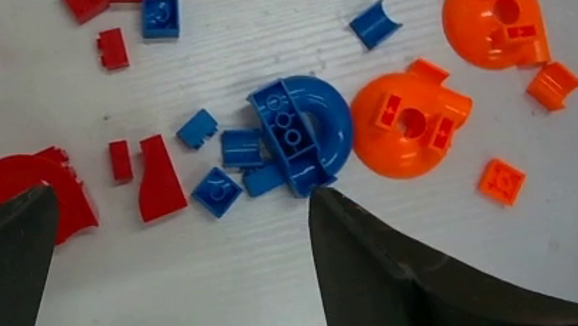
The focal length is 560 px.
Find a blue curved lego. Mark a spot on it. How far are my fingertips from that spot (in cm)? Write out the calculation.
Where the fingertips would meet: at (189, 199), depth ≈ 14.9 cm
Blue curved lego: at (311, 155), depth ≈ 23.0 cm
Ahead = object depth - fingertip depth = 23.0 - 14.9 = 8.1 cm
Right of the fingertips ≈ 4.7 cm
Down from the fingertips ≈ -0.9 cm
Straight-line distance = √(ahead² + right² + down²) = √(8.1² + 4.7² + (-0.9)²) = 9.4 cm
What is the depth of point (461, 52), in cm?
25.4
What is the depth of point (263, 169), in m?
0.235
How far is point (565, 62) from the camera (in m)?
0.259
